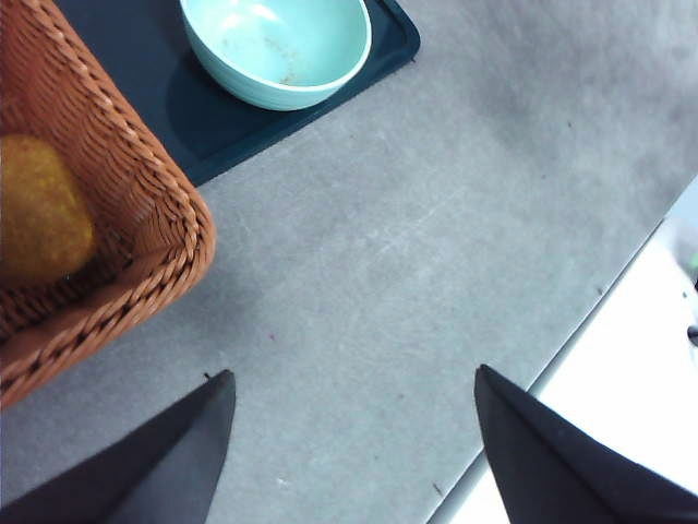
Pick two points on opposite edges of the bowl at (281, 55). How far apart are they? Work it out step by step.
True size ≈ 10.6 cm
Edge pixels: (196, 55), (368, 55)
Size in the image = 368 - 196 = 172 px
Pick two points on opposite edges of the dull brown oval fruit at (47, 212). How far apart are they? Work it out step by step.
True size ≈ 6.7 cm
Edge pixels: (47, 143), (47, 282)
Size in the image = 282 - 143 = 139 px
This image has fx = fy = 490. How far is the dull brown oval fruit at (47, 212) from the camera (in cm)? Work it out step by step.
Distance from the camera = focal length × true size / size in the image = 490 × 6.7 / 139 = 23.6 cm
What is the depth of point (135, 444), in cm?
8.6
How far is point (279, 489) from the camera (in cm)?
27.8
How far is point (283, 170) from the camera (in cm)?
33.9
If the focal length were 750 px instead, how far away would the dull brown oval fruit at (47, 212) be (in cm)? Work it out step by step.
Distance from the camera = focal length × true size / size in the image = 750 × 6.7 / 139 = 36.2 cm
